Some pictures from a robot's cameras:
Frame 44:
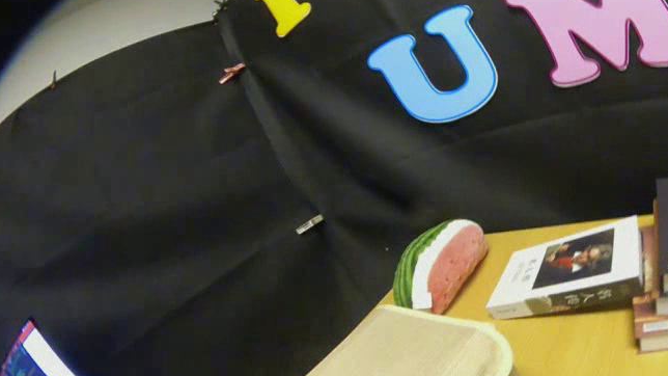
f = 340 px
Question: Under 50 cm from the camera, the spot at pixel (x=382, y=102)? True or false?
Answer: False

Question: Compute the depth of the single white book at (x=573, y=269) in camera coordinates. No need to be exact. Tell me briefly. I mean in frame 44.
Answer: Close to 40 cm.

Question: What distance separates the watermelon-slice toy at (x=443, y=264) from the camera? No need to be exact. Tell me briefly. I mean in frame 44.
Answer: Approximately 61 cm.

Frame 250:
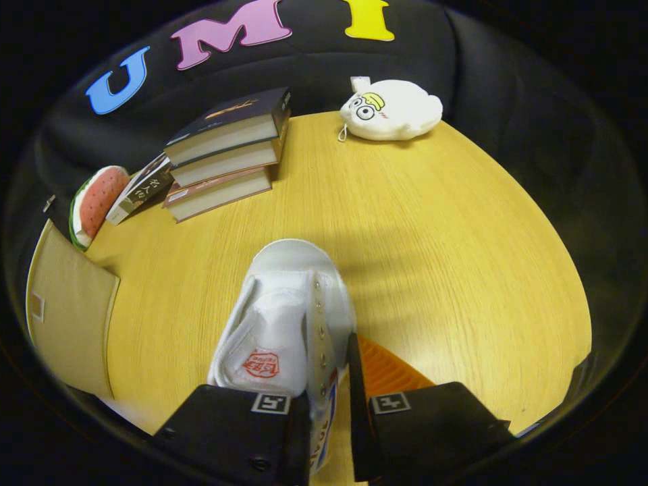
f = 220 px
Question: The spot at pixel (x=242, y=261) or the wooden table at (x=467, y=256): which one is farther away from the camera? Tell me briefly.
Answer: The more distant is the spot at pixel (x=242, y=261).

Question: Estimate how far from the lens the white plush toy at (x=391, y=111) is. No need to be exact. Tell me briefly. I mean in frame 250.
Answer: 29 cm.

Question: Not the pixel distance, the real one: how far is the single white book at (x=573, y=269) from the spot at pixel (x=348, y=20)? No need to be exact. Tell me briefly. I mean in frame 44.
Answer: Around 94 cm, point to point.

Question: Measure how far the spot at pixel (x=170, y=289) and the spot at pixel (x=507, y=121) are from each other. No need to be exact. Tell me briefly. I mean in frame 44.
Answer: approx 108 cm

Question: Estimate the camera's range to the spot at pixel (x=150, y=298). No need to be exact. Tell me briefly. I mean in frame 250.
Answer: Depth: 22 cm.

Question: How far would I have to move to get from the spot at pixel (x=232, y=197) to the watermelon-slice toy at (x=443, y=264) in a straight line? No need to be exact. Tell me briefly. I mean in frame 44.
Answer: I get 81 cm.

